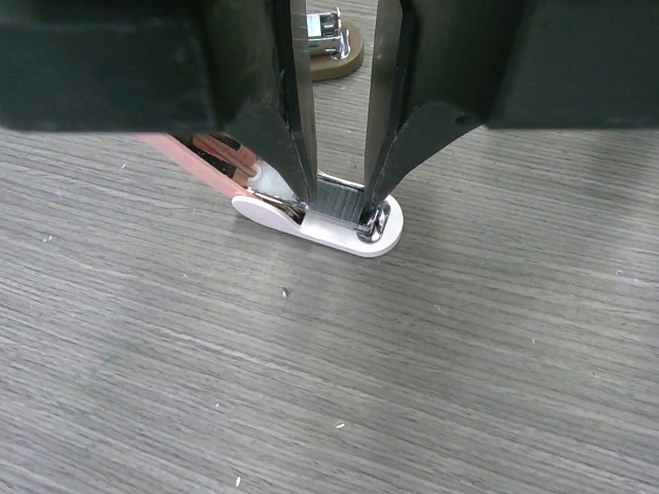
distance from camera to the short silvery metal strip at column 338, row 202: 16.4 cm.
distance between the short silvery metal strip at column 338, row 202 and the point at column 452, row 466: 10.5 cm.
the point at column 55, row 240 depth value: 18.6 cm.
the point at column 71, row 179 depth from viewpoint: 19.4 cm.
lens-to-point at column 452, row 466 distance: 14.0 cm.
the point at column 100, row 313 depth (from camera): 17.3 cm.
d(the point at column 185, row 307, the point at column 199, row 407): 4.0 cm.
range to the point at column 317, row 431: 14.9 cm.
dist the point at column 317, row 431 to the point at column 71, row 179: 16.4 cm.
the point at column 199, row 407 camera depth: 15.6 cm.
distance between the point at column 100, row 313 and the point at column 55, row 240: 4.5 cm.
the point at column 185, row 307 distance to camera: 16.9 cm.
